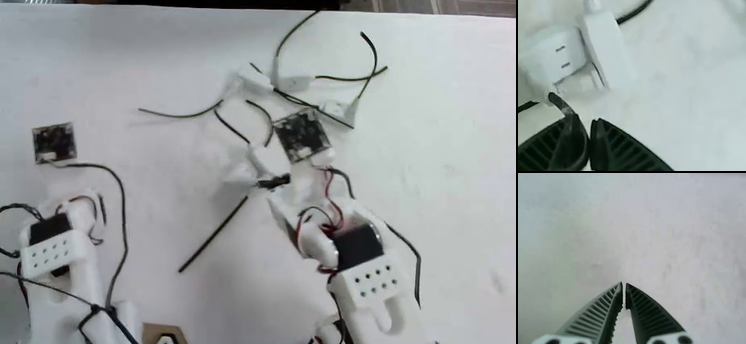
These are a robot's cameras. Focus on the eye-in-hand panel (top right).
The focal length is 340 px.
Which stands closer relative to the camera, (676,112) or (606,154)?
(606,154)

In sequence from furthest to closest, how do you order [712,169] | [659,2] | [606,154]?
[659,2] → [712,169] → [606,154]

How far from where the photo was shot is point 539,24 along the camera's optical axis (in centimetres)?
24.1

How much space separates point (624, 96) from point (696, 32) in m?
0.073

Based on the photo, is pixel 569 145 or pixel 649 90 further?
pixel 649 90

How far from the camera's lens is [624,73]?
0.703ft

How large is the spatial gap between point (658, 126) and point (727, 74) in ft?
0.206

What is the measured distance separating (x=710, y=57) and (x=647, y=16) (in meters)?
0.054

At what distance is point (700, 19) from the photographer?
10.15 inches

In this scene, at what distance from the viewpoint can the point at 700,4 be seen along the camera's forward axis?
0.262 metres

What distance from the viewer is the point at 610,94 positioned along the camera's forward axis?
0.760 feet

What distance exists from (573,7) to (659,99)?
91 millimetres

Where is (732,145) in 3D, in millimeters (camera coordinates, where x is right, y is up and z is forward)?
(66, -40, 233)

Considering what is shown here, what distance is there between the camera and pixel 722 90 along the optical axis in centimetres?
24.3

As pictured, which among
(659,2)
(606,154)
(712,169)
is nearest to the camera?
(606,154)

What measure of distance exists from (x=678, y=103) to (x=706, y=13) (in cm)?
7.3

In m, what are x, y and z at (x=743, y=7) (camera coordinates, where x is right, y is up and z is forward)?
(0.083, 0.059, 0.265)

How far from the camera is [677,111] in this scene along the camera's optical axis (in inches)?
9.25

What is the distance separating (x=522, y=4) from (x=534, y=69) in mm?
70

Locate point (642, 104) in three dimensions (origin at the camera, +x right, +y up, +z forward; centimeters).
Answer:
(0.7, -1.3, 23.3)

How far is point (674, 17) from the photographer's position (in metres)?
0.256

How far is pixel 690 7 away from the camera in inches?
10.24
